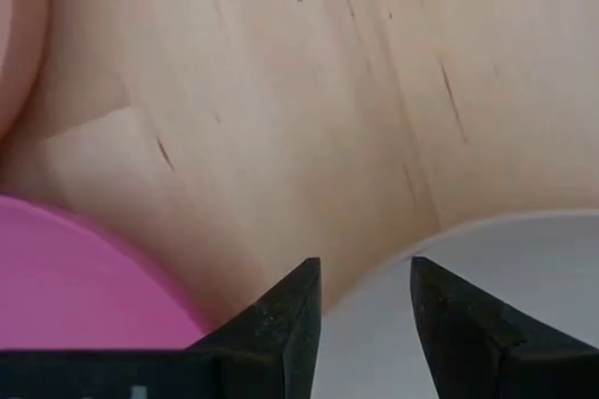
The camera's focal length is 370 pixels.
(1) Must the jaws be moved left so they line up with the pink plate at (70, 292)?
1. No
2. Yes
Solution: 2
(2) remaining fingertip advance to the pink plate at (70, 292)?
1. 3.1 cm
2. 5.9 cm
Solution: 1
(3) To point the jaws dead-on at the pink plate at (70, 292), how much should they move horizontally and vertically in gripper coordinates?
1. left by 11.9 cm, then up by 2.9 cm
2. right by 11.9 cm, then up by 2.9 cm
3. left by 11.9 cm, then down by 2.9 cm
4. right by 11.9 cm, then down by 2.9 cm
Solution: 3
